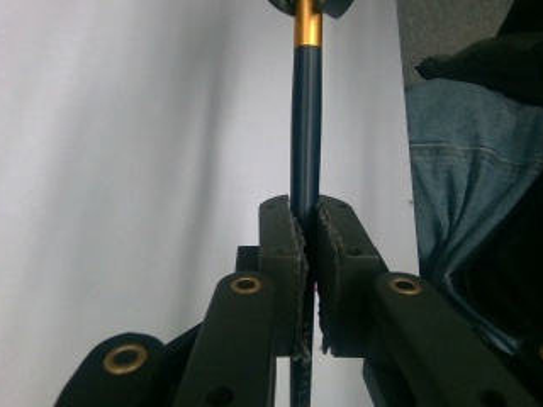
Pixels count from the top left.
Which object lies further away from the lens, the point at column 73, row 368 or the point at column 347, row 29? Answer in a sentence.

The more distant is the point at column 347, row 29.

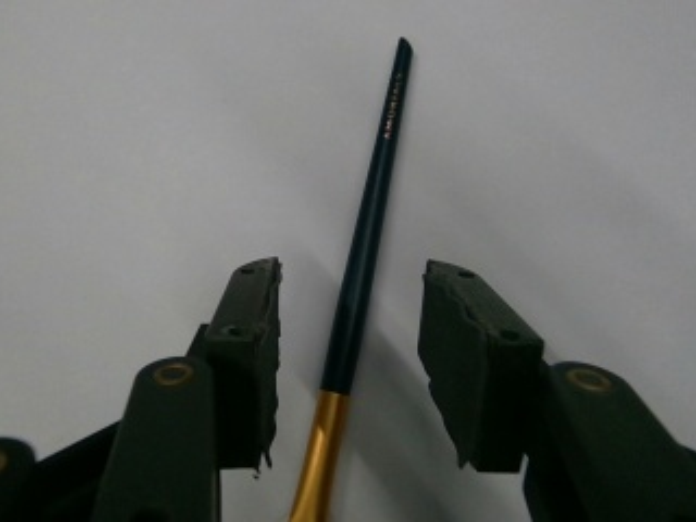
Which object lies further away from the lens, the point at column 644, row 312 or the point at column 514, row 453? Answer in a sentence.

The more distant is the point at column 644, row 312.

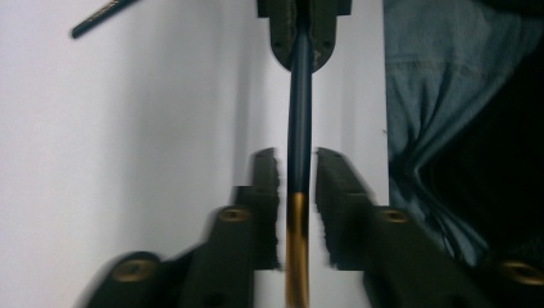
Which object lies further away from the lens, the point at column 466, row 118 or the point at column 172, row 254? Answer in a sentence.

The more distant is the point at column 466, row 118.

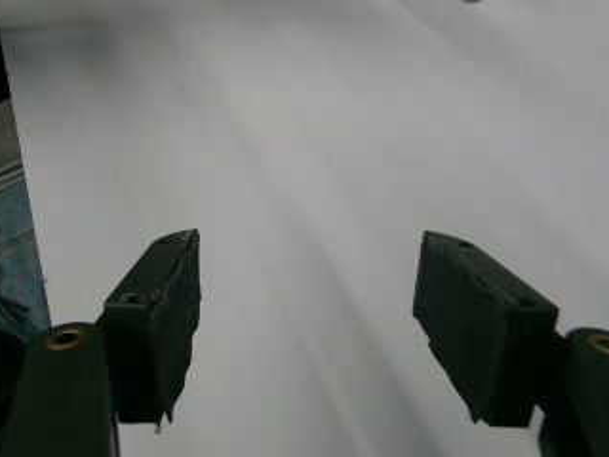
Which object lies further away from the lens, the point at column 332, row 389 or the point at column 257, row 238? Answer in a sentence.

The more distant is the point at column 257, row 238.

